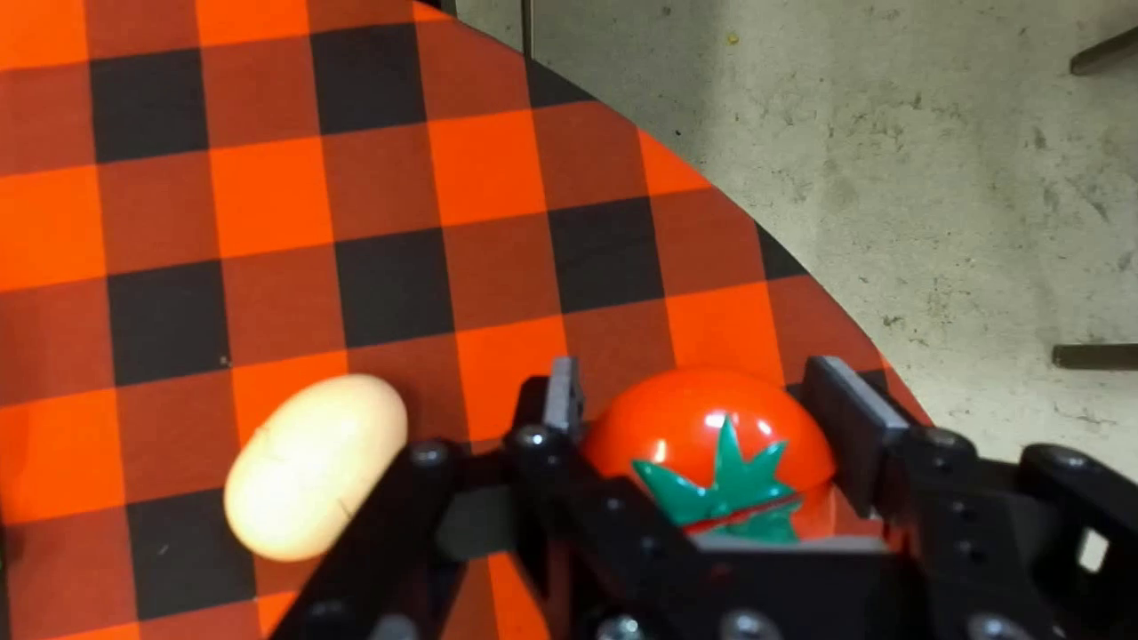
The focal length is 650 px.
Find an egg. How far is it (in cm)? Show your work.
Position in the image: (314, 459)
Endpoints: (250, 548), (374, 377)
Span in the image = sqrt((374 - 250)^2 + (548 - 377)^2) = 211 px
True span ≈ 6.4 cm
Depth = focal length * true span / span in the image = 650 * 6.4 / 211 = 19.7 cm
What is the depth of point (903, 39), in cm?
105.4
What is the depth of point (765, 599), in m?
0.09
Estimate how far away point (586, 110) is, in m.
0.26
